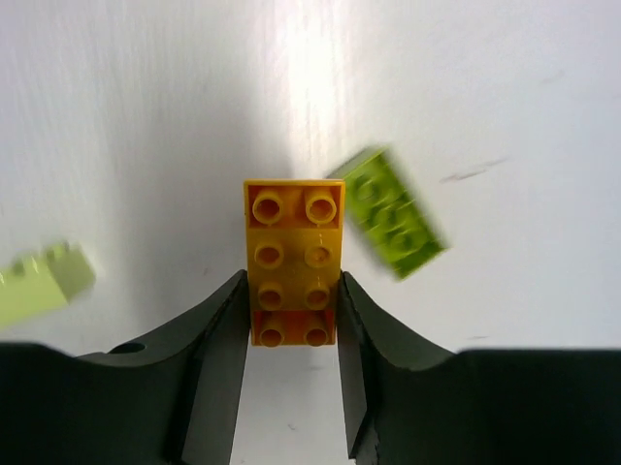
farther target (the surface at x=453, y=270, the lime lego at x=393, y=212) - the surface at x=453, y=270
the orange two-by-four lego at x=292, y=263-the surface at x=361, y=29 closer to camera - the orange two-by-four lego at x=292, y=263
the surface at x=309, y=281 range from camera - 13.3 centimeters
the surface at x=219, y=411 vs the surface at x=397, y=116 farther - the surface at x=397, y=116
